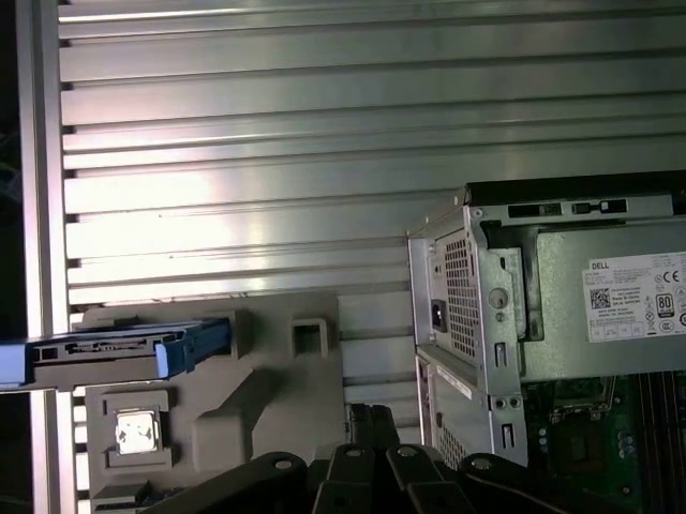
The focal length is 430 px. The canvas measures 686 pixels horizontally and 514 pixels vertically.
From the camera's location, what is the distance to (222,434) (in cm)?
22.1

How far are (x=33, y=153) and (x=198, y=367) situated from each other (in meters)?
0.239

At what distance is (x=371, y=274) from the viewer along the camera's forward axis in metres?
0.374

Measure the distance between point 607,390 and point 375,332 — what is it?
0.196m

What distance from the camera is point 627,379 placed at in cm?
35.6

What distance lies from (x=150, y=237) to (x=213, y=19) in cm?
20.5

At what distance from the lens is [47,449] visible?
1.176 feet

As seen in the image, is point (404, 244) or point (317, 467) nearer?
point (317, 467)

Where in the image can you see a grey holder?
(269, 397)

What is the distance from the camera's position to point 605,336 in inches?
8.52

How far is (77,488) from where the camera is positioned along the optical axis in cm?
35.8

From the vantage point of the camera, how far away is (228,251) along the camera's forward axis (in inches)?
14.64

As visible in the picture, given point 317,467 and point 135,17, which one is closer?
point 317,467

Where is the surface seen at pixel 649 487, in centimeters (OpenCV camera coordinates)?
(25.5, 18.8, 35.0)

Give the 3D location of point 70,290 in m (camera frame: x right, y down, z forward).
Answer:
(-0.238, 0.025, 0.366)

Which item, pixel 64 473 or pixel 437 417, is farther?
pixel 64 473

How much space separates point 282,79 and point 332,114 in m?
0.055

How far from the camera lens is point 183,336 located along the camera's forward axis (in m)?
0.230
